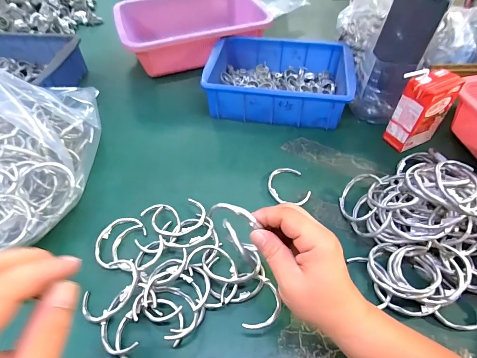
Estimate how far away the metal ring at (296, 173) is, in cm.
41.3
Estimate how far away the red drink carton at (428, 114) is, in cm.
42.7
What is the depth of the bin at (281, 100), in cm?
52.3
